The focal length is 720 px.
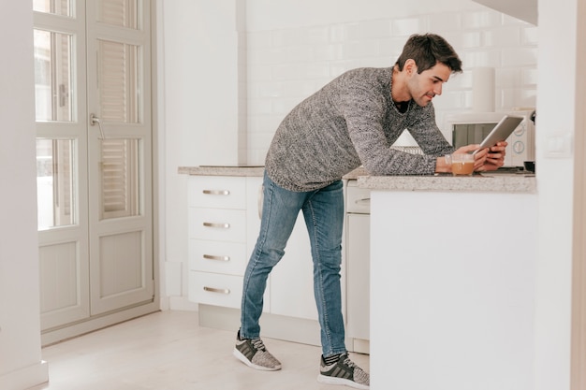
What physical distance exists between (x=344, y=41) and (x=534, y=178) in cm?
228

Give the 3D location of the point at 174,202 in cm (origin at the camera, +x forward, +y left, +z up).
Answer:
(459, 76, -5)

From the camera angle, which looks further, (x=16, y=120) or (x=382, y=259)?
(x=16, y=120)

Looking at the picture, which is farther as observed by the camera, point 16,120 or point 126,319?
point 126,319

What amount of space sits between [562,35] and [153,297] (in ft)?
10.8

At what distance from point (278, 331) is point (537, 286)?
208 cm

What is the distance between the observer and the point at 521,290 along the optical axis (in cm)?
203

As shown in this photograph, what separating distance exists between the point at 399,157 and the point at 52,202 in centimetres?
235

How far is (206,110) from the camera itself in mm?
4477

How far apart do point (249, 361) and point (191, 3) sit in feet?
7.67

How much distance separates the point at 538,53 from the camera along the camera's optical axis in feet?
6.52

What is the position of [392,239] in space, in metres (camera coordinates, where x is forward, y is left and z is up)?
(2.19, -0.30, -0.14)

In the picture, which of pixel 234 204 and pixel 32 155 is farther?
pixel 234 204

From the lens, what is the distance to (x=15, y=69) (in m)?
2.97

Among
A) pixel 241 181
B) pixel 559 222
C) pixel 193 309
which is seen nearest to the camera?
pixel 559 222

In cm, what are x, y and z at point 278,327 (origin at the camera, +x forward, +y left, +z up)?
(386, 8, -71)

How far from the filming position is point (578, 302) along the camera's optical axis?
198cm

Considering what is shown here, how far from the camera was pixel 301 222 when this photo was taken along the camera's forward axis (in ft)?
12.1

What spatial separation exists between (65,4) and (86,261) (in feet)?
4.70

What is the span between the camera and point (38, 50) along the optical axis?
3.80 meters

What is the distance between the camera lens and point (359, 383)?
3.03 metres

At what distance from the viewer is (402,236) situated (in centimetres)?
218

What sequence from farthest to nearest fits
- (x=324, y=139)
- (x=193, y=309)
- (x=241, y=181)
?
(x=193, y=309), (x=241, y=181), (x=324, y=139)
